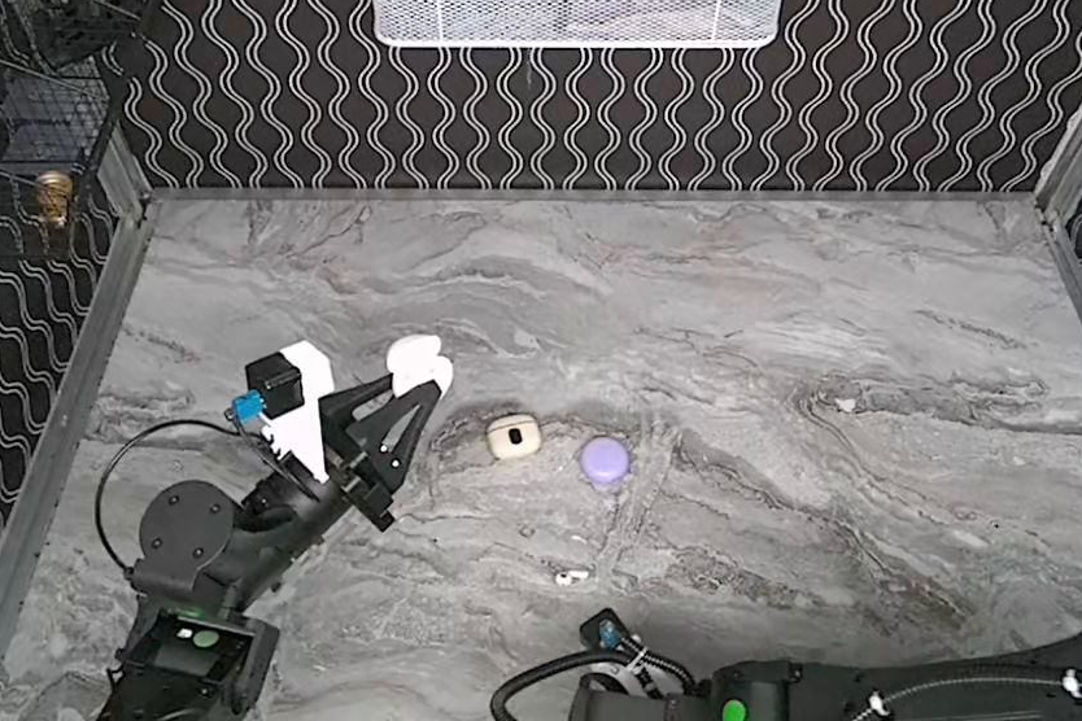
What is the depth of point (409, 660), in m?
0.874
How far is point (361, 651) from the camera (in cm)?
87.7
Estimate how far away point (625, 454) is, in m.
0.987
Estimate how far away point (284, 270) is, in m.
1.151
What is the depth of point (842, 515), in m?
0.963
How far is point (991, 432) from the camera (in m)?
1.020
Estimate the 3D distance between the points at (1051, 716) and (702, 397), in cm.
59.6
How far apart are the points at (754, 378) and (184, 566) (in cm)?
66.4
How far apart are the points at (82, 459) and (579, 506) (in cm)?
51.6
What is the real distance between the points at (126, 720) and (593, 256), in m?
0.743
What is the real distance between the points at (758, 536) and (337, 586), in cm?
40.8
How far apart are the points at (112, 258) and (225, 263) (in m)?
0.178
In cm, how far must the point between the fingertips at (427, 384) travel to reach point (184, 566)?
21.8
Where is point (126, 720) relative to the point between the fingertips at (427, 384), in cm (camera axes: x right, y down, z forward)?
-15.5, 18.1, -16.1
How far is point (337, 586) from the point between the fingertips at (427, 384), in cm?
30.3
